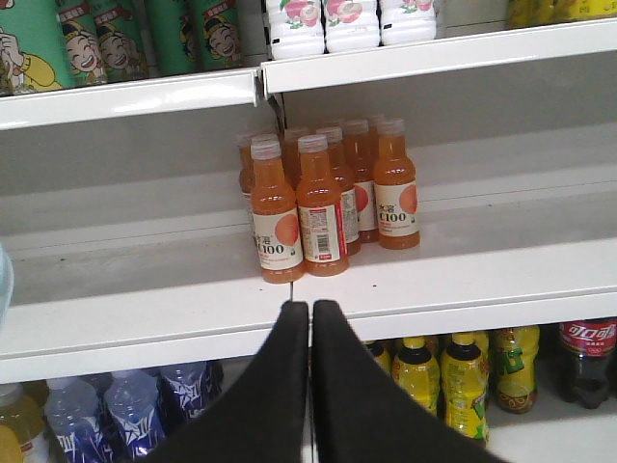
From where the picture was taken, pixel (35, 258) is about 35 inches away.
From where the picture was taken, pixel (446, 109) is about 33 inches away.
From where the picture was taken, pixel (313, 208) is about 25 inches away.
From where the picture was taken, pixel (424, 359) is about 26 inches away.
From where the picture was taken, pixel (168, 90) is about 19 inches away.
